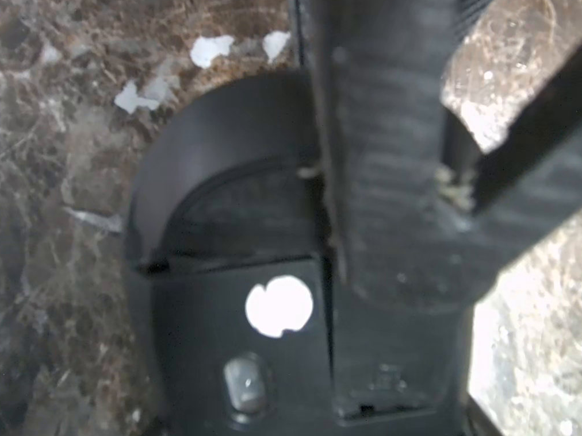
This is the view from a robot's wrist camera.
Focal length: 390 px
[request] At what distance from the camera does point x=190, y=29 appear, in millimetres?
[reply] Approximately 112 mm
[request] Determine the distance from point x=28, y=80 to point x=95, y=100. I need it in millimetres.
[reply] Approximately 18 mm
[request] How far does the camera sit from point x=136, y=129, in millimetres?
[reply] Approximately 109 mm
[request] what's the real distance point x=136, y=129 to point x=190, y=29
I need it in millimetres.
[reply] Approximately 32 mm
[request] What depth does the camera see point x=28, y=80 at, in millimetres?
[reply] Approximately 110 mm
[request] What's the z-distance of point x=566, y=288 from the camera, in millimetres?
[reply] Approximately 108 mm
